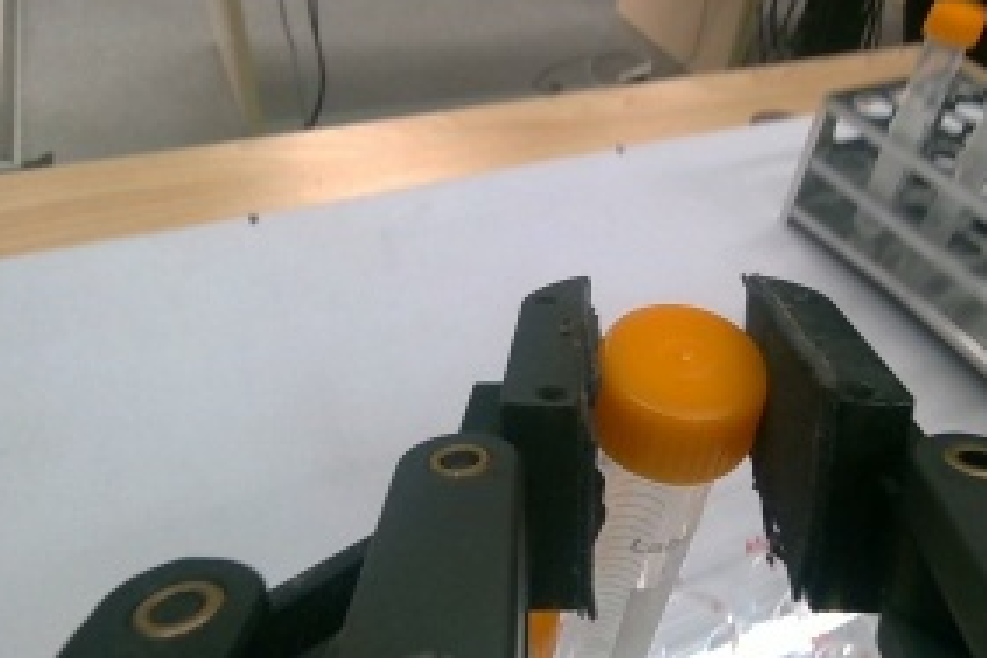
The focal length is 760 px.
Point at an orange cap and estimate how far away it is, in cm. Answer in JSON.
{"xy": [680, 397], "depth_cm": 9.1}
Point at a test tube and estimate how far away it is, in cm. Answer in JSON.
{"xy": [960, 15], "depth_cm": 29.4}
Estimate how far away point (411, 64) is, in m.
1.986
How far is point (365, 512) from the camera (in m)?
0.250
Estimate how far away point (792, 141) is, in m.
0.468
